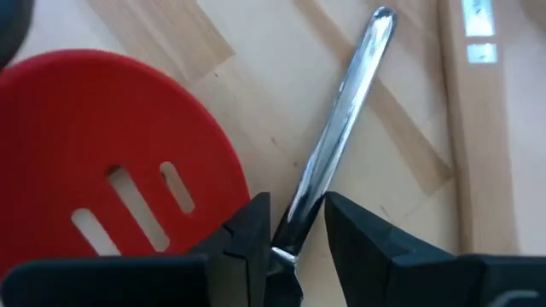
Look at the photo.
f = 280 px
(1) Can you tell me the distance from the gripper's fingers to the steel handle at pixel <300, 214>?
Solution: 0.004 m
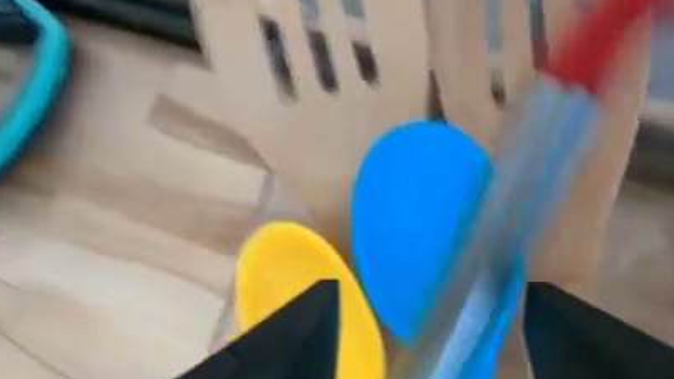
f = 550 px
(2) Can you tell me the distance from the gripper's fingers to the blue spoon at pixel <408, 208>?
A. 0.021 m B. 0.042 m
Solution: B
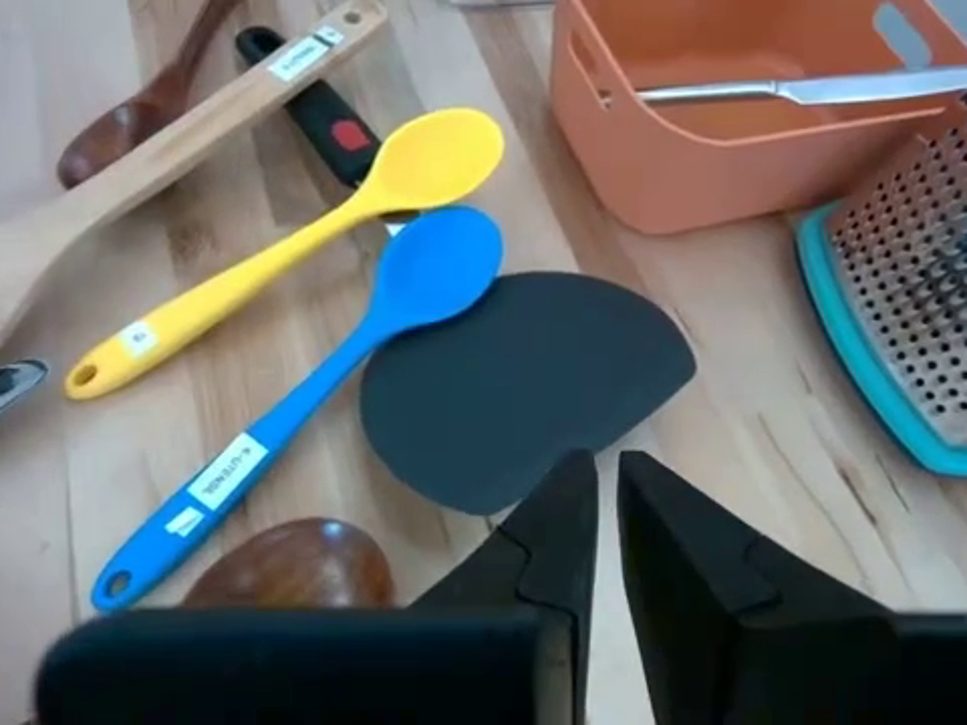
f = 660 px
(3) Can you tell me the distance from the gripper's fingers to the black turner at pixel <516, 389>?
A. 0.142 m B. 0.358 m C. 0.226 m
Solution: A
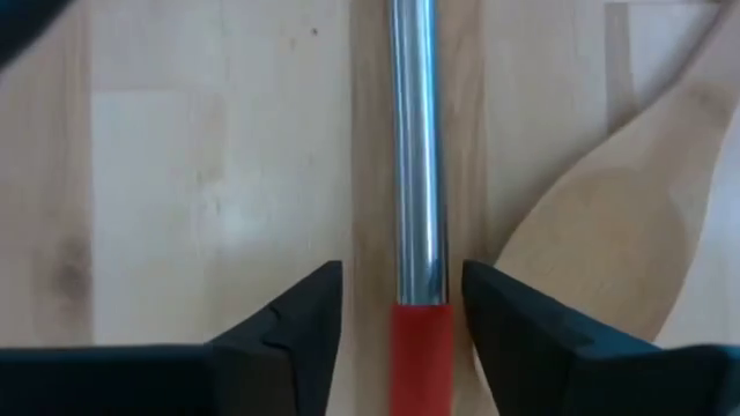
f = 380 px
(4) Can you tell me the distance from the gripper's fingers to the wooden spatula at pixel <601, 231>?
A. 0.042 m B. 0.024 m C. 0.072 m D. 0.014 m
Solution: C
